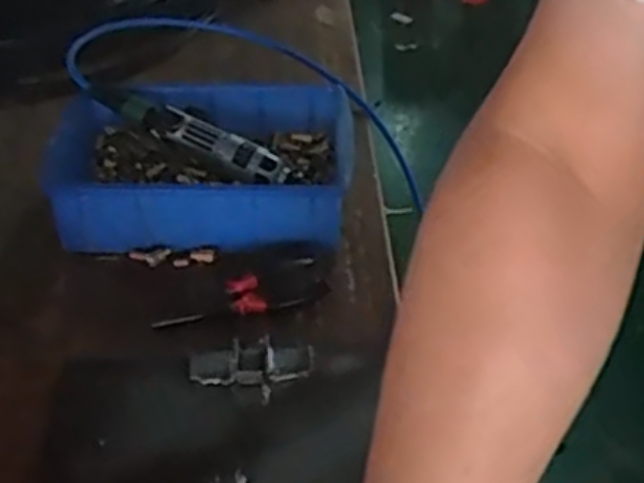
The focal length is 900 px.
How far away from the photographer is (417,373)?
367mm

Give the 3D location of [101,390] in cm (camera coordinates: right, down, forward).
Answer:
(-17.4, 11.8, 70.5)

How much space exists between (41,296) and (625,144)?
57.5 cm

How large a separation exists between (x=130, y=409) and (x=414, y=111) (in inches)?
82.63

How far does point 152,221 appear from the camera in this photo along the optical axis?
2.752 feet

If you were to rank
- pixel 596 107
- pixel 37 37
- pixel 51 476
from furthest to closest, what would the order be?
1. pixel 37 37
2. pixel 51 476
3. pixel 596 107

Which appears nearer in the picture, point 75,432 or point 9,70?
point 75,432

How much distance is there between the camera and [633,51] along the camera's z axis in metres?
0.35

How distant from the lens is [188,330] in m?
0.78

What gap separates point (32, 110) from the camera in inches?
41.37

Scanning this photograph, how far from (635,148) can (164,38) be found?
854mm

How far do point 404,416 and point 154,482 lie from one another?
0.34 metres

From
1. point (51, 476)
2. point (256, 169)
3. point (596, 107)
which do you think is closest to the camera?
point (596, 107)

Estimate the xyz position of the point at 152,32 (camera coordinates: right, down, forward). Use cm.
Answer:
(-21.1, -26.0, 111.1)

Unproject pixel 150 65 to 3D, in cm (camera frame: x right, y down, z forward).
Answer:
(-22.1, -22.6, 114.3)

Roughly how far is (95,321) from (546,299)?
50.5 centimetres

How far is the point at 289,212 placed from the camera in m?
0.84

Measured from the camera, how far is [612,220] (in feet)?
1.24

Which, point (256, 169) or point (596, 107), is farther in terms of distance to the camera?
point (256, 169)

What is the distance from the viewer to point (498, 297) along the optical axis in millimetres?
357

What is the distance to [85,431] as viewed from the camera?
2.188 feet

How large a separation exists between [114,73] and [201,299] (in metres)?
0.45

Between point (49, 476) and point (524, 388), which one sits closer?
point (524, 388)
